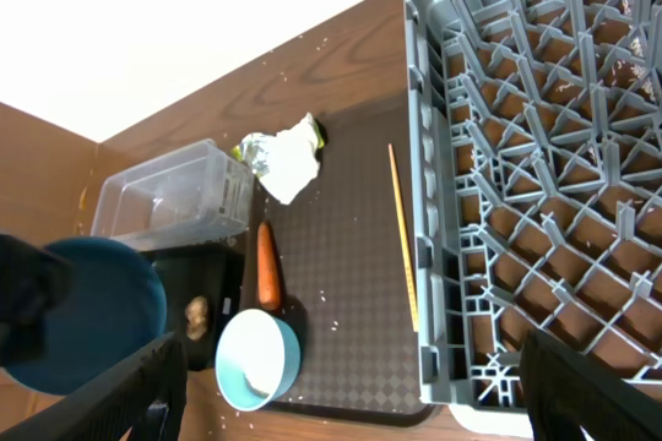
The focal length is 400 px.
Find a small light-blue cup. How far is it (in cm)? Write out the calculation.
Position in the image: (255, 335)
Edges: (241, 409), (272, 316)
Span in the image = √((272 − 241)² + (409 − 316)²) = 98 px
Actual span ≈ 12.3 cm
Depth = focal length × actual span ÷ span in the image = 400 × 12.3 ÷ 98 = 50.2 cm
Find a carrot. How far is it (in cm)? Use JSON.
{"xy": [266, 252], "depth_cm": 57.0}
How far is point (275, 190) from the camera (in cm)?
59.6
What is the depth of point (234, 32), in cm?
71.0
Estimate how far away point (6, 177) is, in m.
0.889
